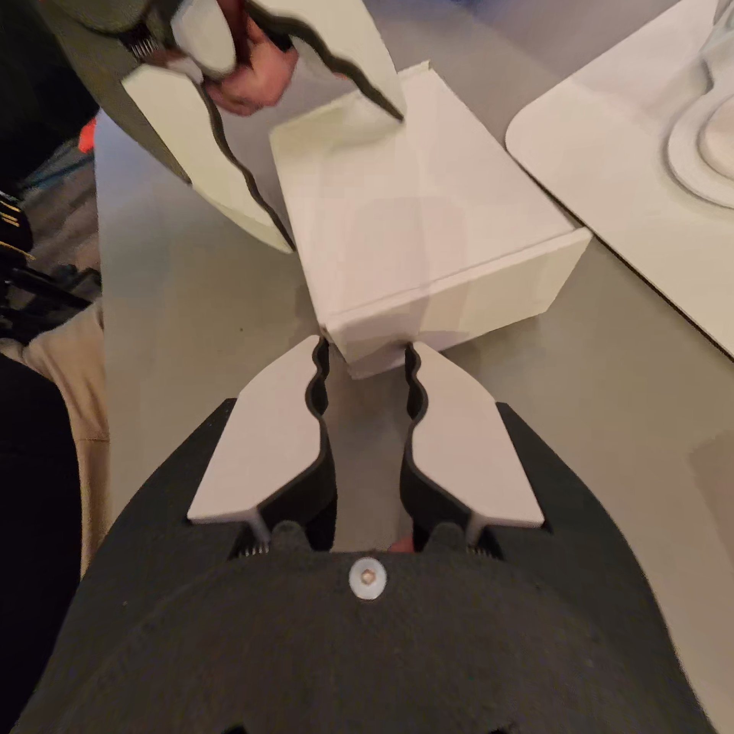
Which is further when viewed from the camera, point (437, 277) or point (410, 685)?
point (437, 277)

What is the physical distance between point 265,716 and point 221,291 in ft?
0.89

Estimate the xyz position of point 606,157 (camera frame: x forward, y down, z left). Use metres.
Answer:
(0.178, -0.121, -0.138)

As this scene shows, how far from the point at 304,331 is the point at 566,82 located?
239mm

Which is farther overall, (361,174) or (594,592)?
(361,174)

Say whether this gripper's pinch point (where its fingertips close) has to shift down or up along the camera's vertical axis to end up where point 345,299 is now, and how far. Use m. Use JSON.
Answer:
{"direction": "up", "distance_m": 0.018}

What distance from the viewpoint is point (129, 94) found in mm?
135

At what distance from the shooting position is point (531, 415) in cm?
15.7

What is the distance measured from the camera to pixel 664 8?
0.643ft

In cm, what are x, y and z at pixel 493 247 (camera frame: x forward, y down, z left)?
(12.3, -4.8, -5.1)

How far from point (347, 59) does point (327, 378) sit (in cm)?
16.1

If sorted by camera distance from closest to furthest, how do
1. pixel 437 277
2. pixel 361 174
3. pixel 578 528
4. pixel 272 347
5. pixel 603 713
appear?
pixel 603 713 < pixel 578 528 < pixel 437 277 < pixel 361 174 < pixel 272 347

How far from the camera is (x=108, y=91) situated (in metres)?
0.13

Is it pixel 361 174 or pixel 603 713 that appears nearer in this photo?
pixel 603 713

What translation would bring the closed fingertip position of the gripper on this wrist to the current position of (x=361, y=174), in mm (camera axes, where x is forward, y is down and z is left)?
(12, -87, 3)

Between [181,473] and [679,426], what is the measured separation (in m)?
0.19

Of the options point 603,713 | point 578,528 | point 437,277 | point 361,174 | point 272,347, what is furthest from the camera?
point 272,347

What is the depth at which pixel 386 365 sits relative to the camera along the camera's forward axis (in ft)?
0.53

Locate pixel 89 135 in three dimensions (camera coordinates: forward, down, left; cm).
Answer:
(195.1, -146.9, 176.0)

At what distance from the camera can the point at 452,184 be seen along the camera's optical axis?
0.14 meters

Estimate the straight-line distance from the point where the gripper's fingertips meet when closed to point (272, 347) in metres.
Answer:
0.11

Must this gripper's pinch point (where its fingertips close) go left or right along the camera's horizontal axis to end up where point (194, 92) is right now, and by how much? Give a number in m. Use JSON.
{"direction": "left", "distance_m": 0.077}

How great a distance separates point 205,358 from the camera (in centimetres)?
24.5

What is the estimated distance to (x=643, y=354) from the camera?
0.15m

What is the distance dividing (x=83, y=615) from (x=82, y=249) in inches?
97.92

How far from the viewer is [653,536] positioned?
128mm

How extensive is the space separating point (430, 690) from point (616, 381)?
0.16m
